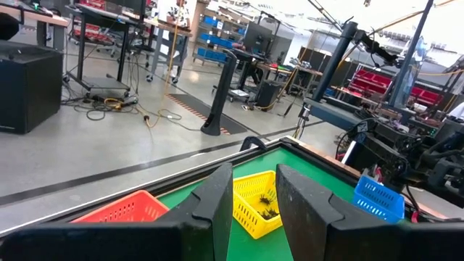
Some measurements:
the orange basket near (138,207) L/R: Left
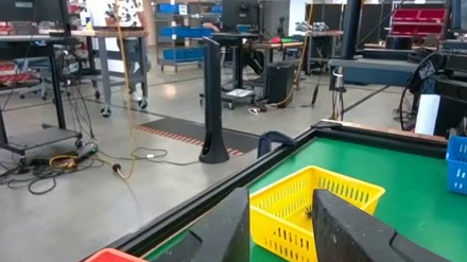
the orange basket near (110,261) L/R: Left
